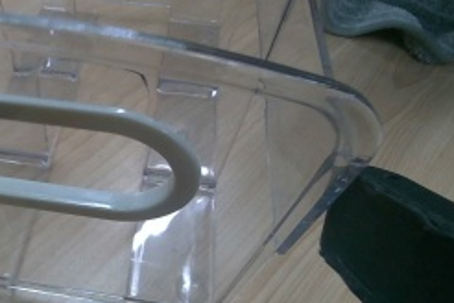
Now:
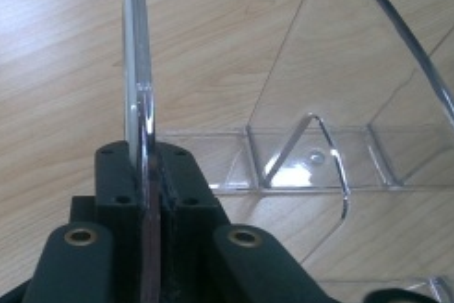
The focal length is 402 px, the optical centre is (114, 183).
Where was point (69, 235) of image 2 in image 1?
on the gripper
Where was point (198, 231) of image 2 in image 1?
on the gripper
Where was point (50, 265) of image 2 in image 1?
on the gripper
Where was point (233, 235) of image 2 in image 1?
on the gripper
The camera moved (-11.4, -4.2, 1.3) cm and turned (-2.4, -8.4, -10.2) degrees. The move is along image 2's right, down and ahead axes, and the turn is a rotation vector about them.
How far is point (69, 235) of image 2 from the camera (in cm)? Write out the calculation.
In image 1: it moves with the camera, so can't triangulate
Depth ≈ 7.8 cm
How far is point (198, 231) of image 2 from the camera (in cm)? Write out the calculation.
In image 1: it moves with the camera, so can't triangulate
Depth ≈ 8.3 cm
